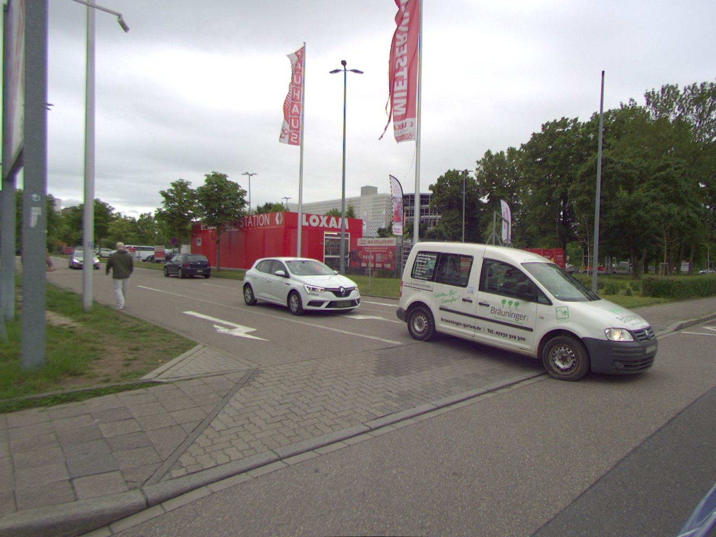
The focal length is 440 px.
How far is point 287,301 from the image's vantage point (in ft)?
38.5

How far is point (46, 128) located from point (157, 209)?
32.0 m

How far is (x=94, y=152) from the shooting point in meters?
9.89

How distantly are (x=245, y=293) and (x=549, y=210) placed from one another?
56923 mm

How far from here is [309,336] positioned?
8502 mm

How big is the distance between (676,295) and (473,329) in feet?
52.9

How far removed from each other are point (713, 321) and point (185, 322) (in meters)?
14.6

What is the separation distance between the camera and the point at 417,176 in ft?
54.2

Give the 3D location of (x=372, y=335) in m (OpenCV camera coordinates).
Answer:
(0.28, 1.24, 8.59)

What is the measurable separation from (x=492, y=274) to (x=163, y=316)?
8.24 meters

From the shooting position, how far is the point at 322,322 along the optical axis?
1032 centimetres

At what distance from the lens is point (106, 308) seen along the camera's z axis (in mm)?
12054

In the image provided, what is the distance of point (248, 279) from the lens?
13.5 m

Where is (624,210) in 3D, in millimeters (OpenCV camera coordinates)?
(21719, -4597, 35413)

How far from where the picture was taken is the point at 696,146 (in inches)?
1460

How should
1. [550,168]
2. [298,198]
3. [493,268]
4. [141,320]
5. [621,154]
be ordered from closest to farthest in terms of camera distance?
[493,268] → [141,320] → [298,198] → [621,154] → [550,168]

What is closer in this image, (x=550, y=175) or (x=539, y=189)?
(x=550, y=175)

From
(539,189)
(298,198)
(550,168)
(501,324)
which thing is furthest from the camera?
(539,189)

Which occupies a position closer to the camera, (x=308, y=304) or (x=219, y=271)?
(x=308, y=304)

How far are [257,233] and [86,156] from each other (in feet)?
61.3

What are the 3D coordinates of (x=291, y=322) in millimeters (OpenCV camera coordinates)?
(-1519, 1201, 10375)

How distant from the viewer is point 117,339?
757 centimetres

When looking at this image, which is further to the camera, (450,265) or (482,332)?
(450,265)
